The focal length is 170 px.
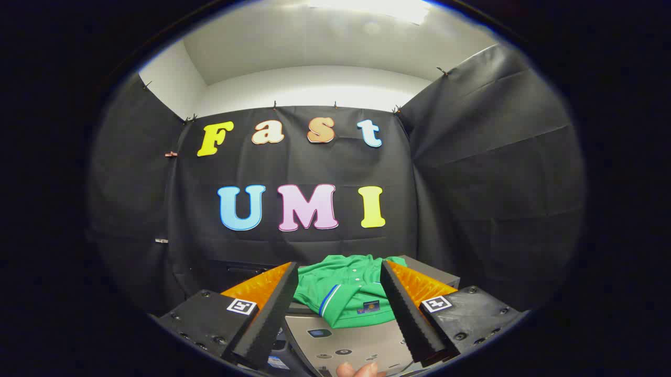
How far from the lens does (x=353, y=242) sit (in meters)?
1.030

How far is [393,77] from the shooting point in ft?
4.924

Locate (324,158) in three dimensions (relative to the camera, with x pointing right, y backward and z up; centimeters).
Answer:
(-10.7, -113.7, 28.8)

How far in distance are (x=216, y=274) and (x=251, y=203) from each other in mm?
562

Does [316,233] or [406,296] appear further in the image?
[316,233]

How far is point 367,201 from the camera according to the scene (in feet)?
3.666

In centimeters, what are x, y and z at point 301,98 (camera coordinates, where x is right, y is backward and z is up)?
(-34.5, -127.2, 98.6)

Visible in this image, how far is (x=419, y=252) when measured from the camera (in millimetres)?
1023

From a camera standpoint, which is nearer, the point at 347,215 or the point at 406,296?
the point at 406,296

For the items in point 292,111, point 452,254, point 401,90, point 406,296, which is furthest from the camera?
point 401,90

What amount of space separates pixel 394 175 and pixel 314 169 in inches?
22.14

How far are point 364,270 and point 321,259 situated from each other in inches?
24.24

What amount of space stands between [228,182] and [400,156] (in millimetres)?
1247

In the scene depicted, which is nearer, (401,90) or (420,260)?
(420,260)

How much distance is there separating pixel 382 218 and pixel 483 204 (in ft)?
2.141

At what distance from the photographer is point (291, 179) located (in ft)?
3.463

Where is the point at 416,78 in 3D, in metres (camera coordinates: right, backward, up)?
(1.004, -1.565, 1.766)

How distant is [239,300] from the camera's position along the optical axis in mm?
63

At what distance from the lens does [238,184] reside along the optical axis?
0.974 meters

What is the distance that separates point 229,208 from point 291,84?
141.8 cm

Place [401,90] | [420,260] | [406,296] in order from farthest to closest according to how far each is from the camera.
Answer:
[401,90] → [420,260] → [406,296]

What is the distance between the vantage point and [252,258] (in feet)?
2.882

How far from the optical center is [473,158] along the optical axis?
694 mm
